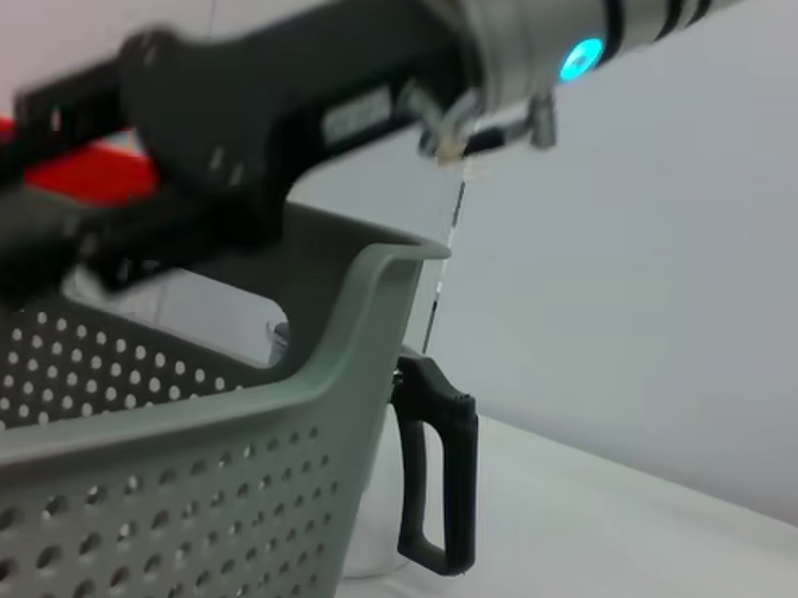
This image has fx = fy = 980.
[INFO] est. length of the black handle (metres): 0.106
